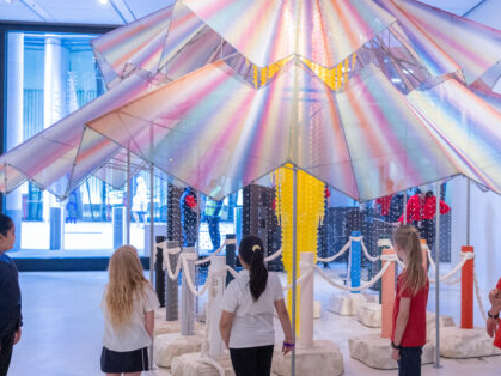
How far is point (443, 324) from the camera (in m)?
5.502
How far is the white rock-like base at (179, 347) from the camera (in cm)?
471.9
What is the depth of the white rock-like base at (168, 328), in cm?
535.5
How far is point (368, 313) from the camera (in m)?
6.137
